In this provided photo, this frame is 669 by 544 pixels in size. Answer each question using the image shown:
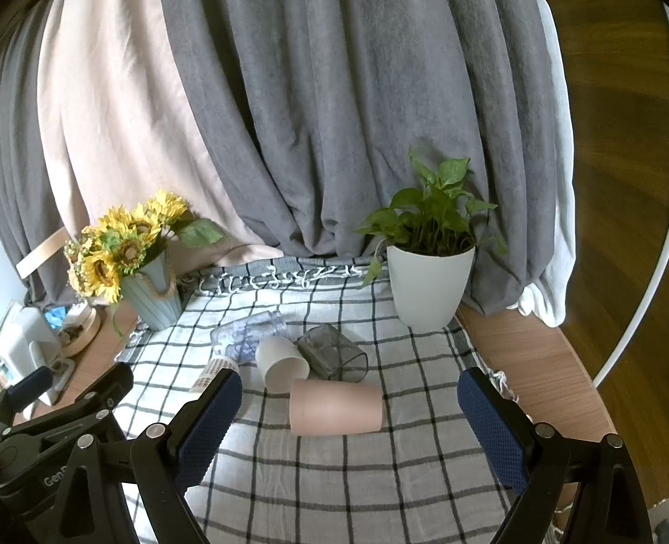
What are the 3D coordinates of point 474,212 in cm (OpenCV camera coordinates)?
(24.5, -10.8, 45.4)

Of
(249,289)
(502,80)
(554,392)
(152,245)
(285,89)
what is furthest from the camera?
(249,289)

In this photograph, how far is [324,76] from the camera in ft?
1.195

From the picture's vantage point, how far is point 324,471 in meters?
0.277

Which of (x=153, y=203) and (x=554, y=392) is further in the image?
(x=153, y=203)

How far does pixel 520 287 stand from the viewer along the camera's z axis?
41.5cm

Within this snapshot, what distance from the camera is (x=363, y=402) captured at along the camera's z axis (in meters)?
0.299

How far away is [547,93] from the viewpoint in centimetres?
26.2

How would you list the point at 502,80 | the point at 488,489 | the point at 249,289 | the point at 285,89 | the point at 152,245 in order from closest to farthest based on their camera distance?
the point at 488,489 < the point at 502,80 < the point at 285,89 < the point at 152,245 < the point at 249,289

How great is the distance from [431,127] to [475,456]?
0.473m

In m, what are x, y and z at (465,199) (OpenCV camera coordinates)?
(0.209, -0.119, 0.412)

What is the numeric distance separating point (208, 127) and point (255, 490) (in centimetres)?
58.8

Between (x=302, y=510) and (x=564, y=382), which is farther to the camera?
(x=564, y=382)

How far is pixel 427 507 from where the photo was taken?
0.218 metres

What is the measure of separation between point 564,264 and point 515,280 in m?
0.102

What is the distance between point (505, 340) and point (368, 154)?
1.393 ft

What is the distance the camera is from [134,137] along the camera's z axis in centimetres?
45.7

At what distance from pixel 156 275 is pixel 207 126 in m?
0.299

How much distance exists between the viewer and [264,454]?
0.988 feet

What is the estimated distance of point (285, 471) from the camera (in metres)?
0.279

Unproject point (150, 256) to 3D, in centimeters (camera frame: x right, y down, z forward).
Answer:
(-35.6, -3.5, 46.8)

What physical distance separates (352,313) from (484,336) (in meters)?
0.245

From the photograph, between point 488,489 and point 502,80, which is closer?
point 488,489
